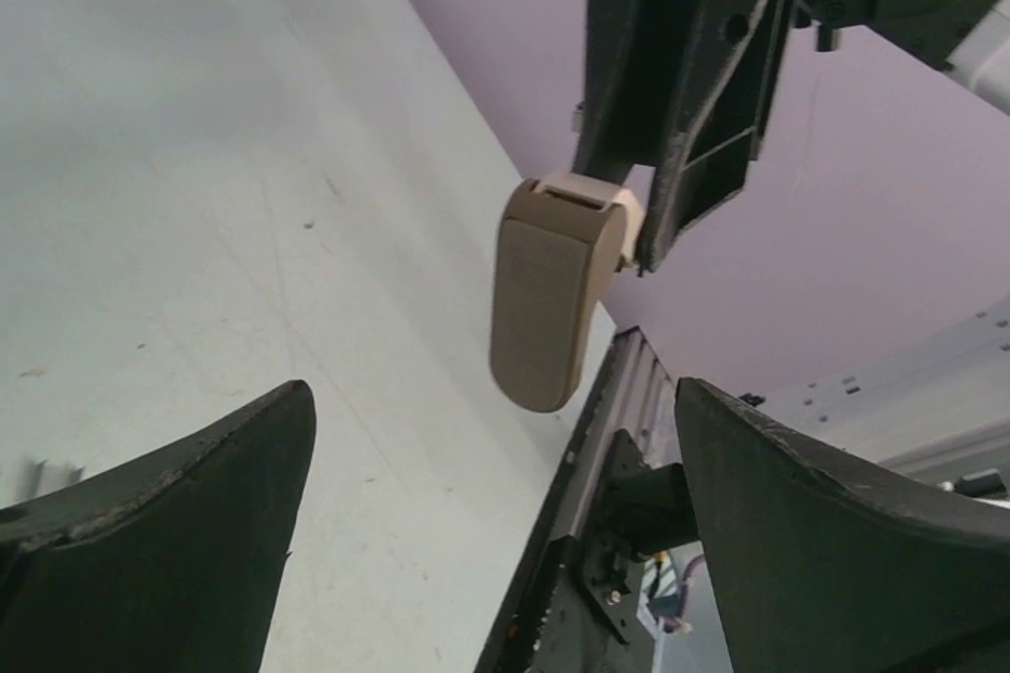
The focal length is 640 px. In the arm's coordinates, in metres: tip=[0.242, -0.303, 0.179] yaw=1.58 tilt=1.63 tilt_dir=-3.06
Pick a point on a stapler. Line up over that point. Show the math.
Stapler: pixel (549, 308)
Where the gripper would land: (127, 586)
Gap right in the image ≈ 0.008 m
Gap up in the image ≈ 0.027 m
Image right, in the arm's axes = (cos(yaw), sin(yaw)) = (cos(1.58), sin(1.58)) = (-0.009, 1.000)
Image up, in the arm's axes = (-sin(yaw), cos(yaw)) = (-1.000, -0.009)
Move = gap right × image right + gap up × image up = 0.008 × (-0.009, 1.000) + 0.027 × (-1.000, -0.009) = (-0.027, 0.008) m
Goal = tip + move = (0.242, -0.303) + (-0.027, 0.008) = (0.215, -0.295) m
Distance to move = √((-0.027)² + 0.008²) = 0.028 m
Already lined up (within 0.02 m)? 0.028 ≥ 0.02, so no
